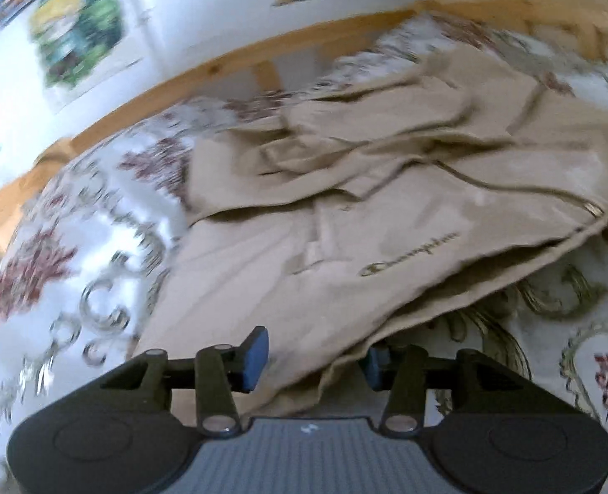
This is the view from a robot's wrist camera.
How far away does the spot at (139, 60) sit from the point where this was shot? No need to be exact.
Answer: 58 cm.
How far away does the spot at (226, 285) sit from the point where this was shot? No need to be exact.
Answer: 22 cm.
How far away does the spot at (458, 56) sit from the point where this was shot? No need to be exact.
Answer: 45 cm.
How far away does the spot at (514, 369) sit from the point where this was shot? No need to be exact.
Answer: 12 cm.
How far away does the spot at (97, 37) sit from the point where this was shot? No need to be exact.
Answer: 50 cm.
How far away does the spot at (446, 75) sit from the point where this was shot? No need to be exact.
Answer: 46 cm.
